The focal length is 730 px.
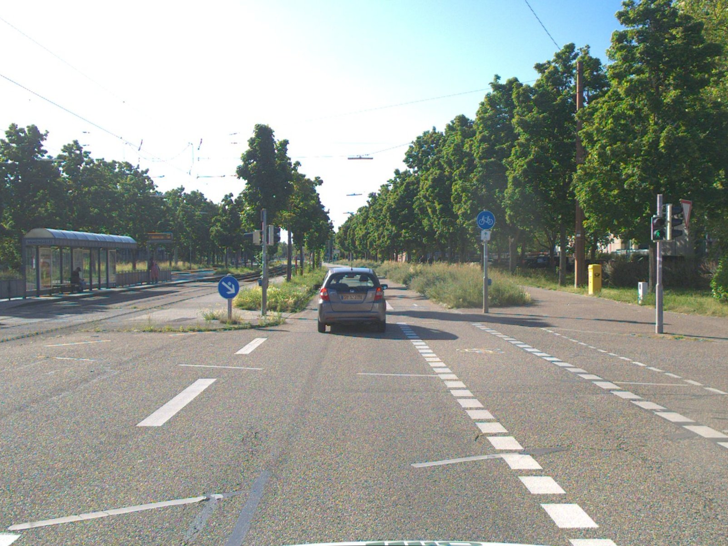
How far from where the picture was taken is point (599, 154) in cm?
2447

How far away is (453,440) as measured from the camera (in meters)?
6.77

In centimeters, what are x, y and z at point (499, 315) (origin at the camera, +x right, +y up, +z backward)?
(424, -126, -2293)

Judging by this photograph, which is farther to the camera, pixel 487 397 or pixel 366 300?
pixel 366 300

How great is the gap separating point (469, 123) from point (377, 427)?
57.0 meters

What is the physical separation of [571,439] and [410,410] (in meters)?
2.05

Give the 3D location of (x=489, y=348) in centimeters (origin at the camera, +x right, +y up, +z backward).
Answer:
(243, -140, -1420)

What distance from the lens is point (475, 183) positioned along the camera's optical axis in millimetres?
49515

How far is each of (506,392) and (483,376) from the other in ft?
4.12

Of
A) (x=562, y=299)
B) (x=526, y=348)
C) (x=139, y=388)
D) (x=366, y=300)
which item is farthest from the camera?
(x=562, y=299)

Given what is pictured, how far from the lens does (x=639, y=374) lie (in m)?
10.8

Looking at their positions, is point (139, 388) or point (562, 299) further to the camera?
point (562, 299)

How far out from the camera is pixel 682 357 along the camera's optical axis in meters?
12.9

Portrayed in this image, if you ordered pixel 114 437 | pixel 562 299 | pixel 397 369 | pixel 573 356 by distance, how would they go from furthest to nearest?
pixel 562 299 > pixel 573 356 > pixel 397 369 > pixel 114 437

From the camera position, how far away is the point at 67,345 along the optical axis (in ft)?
48.3

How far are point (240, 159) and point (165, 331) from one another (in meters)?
12.8

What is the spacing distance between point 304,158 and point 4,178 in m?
30.0

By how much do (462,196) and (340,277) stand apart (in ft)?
116

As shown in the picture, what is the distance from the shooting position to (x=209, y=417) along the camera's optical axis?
25.9ft

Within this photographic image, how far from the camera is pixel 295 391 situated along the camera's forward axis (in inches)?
371

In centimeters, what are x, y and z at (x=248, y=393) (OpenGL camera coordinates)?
(-144, -143, -920)

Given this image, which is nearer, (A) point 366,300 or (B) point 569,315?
(A) point 366,300

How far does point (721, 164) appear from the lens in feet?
86.1
